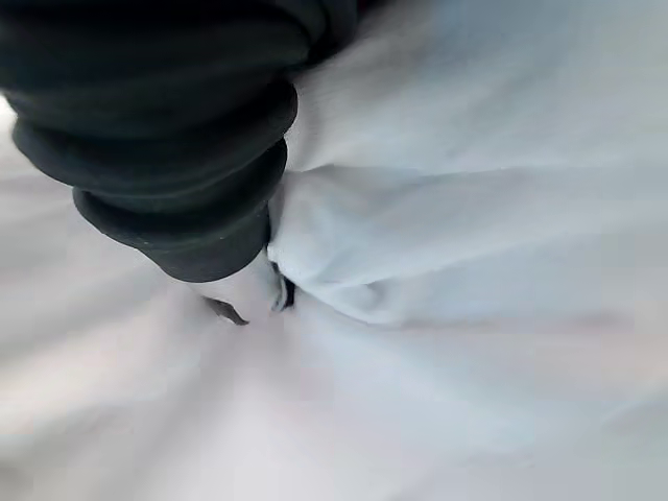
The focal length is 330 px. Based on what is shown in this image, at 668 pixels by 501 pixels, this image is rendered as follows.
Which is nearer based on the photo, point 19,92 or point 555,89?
point 19,92

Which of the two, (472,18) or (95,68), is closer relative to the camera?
(95,68)

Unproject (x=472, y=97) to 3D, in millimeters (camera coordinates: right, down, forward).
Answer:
(31, -35, 67)

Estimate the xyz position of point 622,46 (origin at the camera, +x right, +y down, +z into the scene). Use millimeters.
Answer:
(56, -41, 60)

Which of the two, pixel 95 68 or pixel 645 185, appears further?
pixel 645 185

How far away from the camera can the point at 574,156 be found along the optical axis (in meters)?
0.07

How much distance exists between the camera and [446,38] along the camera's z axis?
0.205 feet

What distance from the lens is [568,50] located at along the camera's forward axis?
0.06 metres

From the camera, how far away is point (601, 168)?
0.07 metres

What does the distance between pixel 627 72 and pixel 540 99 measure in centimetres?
1.6

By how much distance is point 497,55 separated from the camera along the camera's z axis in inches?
2.51

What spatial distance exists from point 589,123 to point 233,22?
0.07m

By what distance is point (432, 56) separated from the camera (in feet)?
0.21

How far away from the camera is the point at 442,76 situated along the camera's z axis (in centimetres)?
6.6

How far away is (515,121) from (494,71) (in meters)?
0.01

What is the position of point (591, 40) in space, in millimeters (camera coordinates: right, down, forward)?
(51, -42, 61)

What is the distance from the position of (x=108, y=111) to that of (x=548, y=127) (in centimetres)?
8.1

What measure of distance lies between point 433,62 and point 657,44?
0.04 metres

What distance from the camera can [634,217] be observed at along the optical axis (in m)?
0.07

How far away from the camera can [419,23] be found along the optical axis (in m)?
0.06
